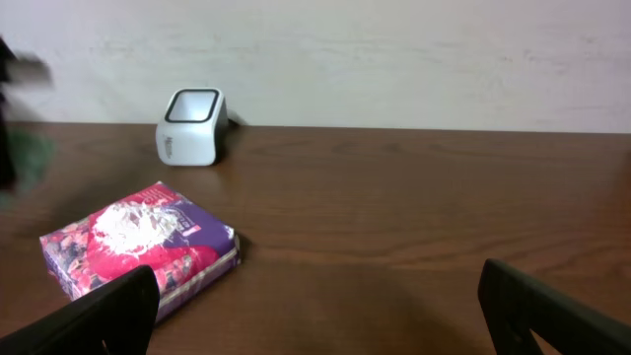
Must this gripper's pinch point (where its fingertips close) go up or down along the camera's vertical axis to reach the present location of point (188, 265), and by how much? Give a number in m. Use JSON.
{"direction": "down", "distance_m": 0.037}

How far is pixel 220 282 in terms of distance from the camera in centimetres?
30.1

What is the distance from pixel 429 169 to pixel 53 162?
58.8 cm

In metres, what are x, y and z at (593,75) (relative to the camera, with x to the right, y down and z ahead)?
(0.466, -0.168, 0.527)

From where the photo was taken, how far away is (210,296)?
0.288 m

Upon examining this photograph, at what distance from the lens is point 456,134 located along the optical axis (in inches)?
22.80

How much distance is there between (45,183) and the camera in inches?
17.79

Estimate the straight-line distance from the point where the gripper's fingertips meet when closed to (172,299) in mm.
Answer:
204

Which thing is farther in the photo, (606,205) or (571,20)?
(571,20)

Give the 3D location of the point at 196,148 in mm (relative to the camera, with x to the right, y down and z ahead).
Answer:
(-169, -41, 467)

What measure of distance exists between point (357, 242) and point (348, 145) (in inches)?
9.20

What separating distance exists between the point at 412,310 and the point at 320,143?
335 millimetres

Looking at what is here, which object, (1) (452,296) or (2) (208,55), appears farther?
(2) (208,55)

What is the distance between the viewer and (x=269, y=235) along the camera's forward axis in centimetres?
35.7

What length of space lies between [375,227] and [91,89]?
0.588 meters

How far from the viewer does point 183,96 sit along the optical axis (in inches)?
19.96

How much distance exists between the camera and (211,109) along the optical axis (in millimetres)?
482

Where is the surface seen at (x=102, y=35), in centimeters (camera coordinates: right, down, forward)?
(-36.3, -24.3, 54.6)

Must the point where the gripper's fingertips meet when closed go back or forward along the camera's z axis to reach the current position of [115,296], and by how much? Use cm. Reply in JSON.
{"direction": "back", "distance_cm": 1.8}

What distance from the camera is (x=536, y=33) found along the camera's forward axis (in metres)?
0.498

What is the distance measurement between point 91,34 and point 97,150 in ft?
0.664

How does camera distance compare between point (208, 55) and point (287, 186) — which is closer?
point (287, 186)

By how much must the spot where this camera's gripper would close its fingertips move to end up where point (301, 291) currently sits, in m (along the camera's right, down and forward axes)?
(-0.010, 0.070, 0.197)

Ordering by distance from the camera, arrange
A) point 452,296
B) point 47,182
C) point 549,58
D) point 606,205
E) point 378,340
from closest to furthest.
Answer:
point 378,340 → point 452,296 → point 606,205 → point 47,182 → point 549,58

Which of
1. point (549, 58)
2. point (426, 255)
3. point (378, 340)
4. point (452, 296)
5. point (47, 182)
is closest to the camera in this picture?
point (378, 340)

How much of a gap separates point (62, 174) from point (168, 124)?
17.9 cm

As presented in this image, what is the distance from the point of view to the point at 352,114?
1.942ft
